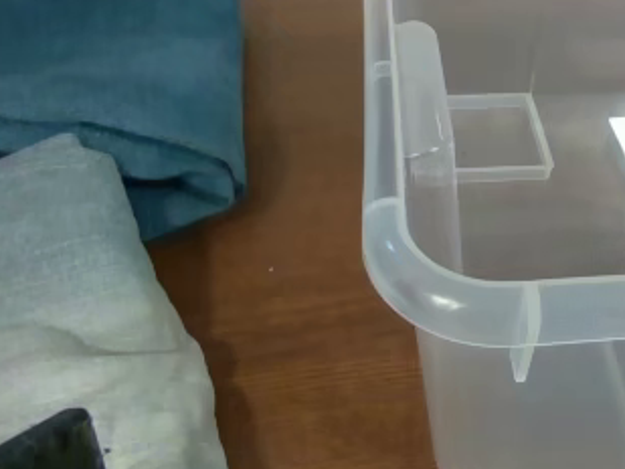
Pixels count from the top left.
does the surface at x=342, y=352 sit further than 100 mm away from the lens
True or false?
true

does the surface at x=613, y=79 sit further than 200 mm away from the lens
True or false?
true

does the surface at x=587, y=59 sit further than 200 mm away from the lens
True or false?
true

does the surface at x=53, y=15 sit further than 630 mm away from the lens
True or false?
false

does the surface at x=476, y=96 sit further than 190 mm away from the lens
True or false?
true

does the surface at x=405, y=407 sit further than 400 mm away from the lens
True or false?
false

